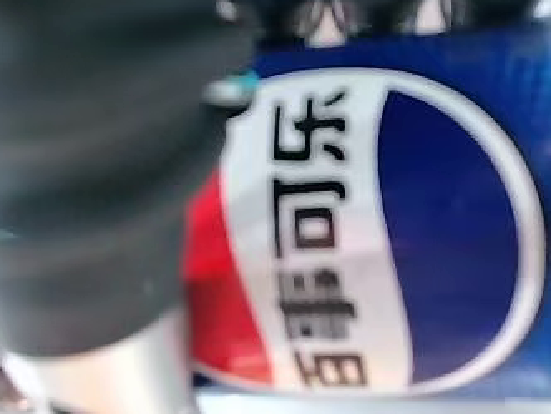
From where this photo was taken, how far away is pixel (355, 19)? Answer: ~10.2 cm.
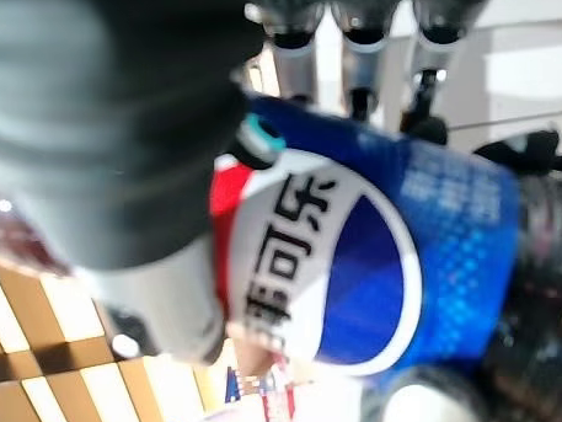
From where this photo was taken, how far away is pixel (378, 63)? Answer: ~14.6 cm.
